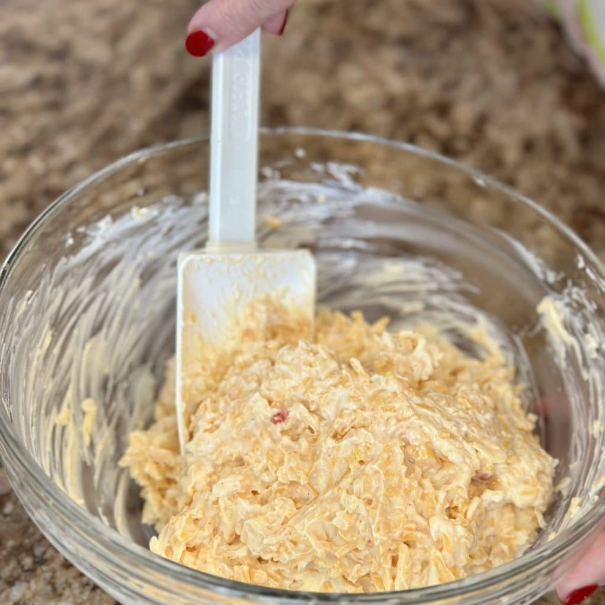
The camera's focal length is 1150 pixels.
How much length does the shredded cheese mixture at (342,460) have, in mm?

Around 167 mm.

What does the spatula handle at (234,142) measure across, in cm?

Around 2.0 cm.

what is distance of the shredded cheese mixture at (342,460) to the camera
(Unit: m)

Around 0.437 m.

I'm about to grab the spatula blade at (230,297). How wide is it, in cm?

Around 5.9 cm.

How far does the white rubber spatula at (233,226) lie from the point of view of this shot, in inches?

Around 19.7 in.

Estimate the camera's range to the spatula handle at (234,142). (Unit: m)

Around 0.485 m.

